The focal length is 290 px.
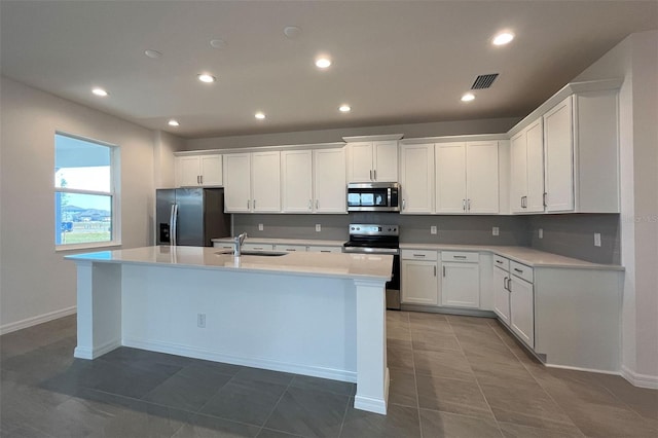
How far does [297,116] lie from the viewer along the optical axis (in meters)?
4.26

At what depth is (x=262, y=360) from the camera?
2.47 m

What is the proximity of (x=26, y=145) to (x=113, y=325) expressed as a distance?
2.39 meters

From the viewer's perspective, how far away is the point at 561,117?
2615 mm

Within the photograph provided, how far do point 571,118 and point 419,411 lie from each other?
268cm

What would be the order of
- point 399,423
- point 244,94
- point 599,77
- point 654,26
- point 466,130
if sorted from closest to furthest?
1. point 399,423
2. point 654,26
3. point 599,77
4. point 244,94
5. point 466,130

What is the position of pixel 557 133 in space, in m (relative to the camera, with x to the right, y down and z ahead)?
(2.12, -0.80, 2.68)

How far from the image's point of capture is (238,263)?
230 centimetres

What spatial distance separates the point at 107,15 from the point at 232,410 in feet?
9.66

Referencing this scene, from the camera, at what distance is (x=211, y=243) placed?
15.6 feet

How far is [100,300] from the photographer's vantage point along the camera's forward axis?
106 inches

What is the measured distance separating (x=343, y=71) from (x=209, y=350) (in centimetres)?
296

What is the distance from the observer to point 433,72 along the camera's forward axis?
2928 millimetres

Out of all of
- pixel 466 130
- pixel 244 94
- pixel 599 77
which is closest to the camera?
pixel 599 77

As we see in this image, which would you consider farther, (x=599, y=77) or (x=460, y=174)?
(x=460, y=174)

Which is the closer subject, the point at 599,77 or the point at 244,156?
the point at 599,77

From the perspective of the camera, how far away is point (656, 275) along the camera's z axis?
2.21 m

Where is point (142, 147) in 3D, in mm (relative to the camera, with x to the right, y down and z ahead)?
(-3111, -1191, 4816)

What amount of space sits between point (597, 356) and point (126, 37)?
472cm

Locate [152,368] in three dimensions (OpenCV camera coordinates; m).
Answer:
(-1.50, 1.27, 2.45)

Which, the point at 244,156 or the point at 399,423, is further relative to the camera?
the point at 244,156

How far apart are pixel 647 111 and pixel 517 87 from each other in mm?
1254

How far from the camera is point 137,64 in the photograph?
2.80 meters
